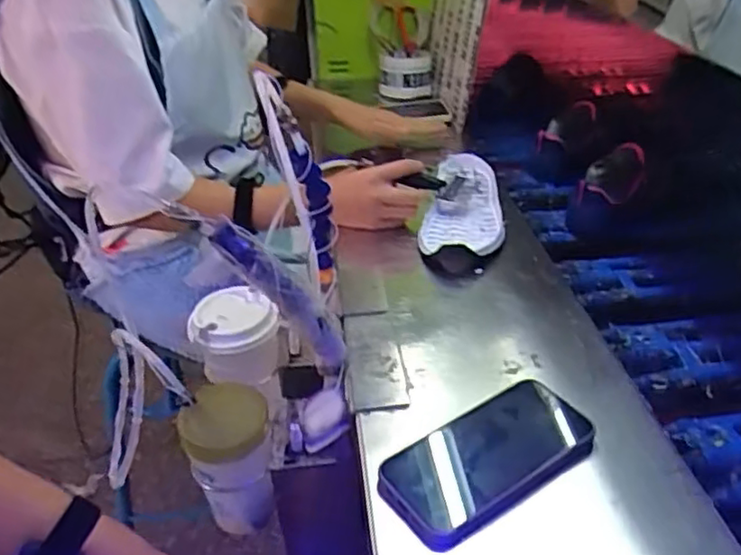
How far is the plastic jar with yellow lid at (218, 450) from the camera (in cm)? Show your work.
Edge pixels: (219, 383), (233, 534)
Real size: about 13.7 cm
Apparent size = sqrt((233 - 219)^2 + (534 - 383)^2) = 152 px
Focal length: about 650 px
Depth = focal length * real size / apparent size = 650 * 13.7 / 152 = 58.6 cm
